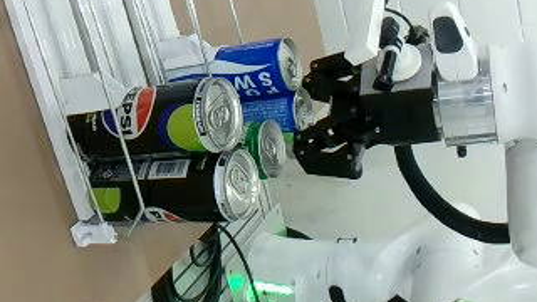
width across the black-and-green can at pixel 177,118	4.8 cm
the black-and-green can at pixel 177,118 real-world length	14.0 cm
camera-nearest of the black-and-green can at pixel 177,118 and the blue can at pixel 292,109	the black-and-green can
